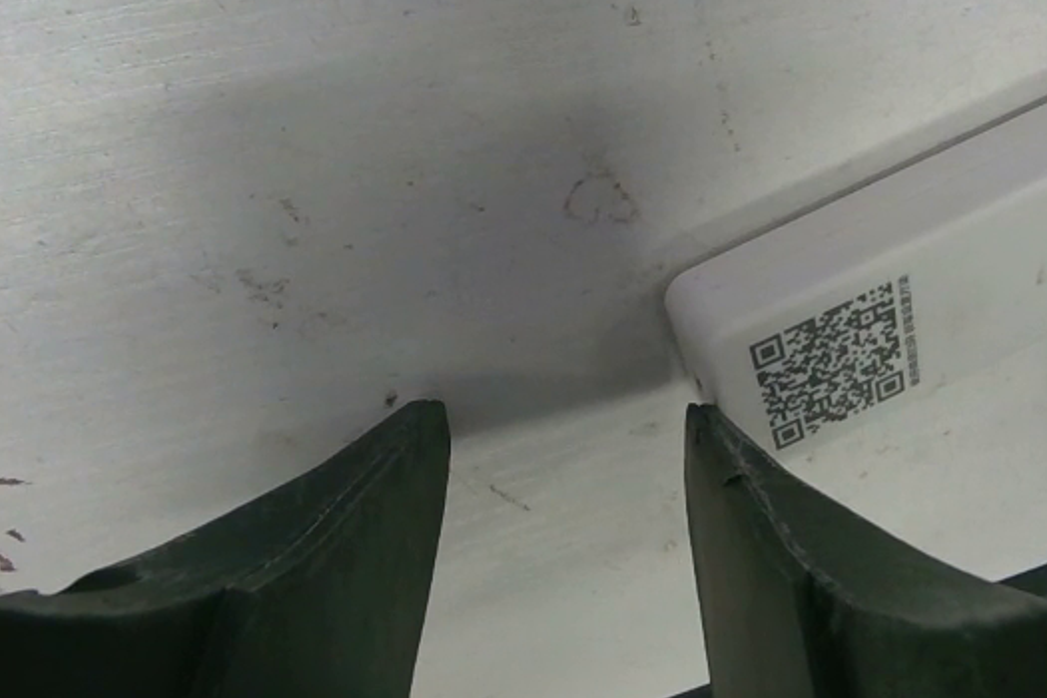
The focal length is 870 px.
Jaw opening for the QR code label at (x=836, y=365), in mm? Answer in JSON. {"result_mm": 28}
Estimate the distance between the camera and the QR code label at (x=836, y=365). Measure in mm. Answer in JSON. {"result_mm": 142}
